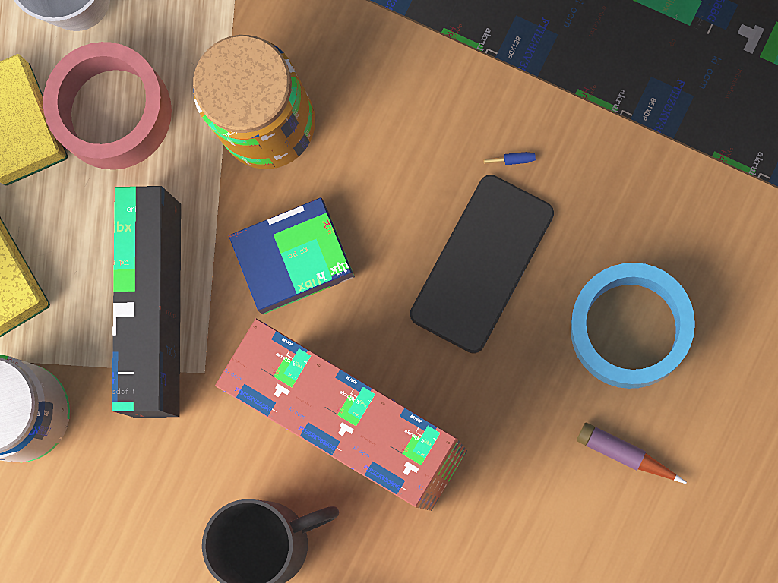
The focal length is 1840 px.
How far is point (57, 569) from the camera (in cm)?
155.4
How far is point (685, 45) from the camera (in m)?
2.265
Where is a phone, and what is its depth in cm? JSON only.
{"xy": [482, 263], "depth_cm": 155.1}
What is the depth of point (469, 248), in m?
1.554
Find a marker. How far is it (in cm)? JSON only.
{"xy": [623, 452], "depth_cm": 151.2}
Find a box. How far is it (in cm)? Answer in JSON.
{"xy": [291, 256], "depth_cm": 154.3}
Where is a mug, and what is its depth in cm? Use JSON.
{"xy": [259, 541], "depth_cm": 153.9}
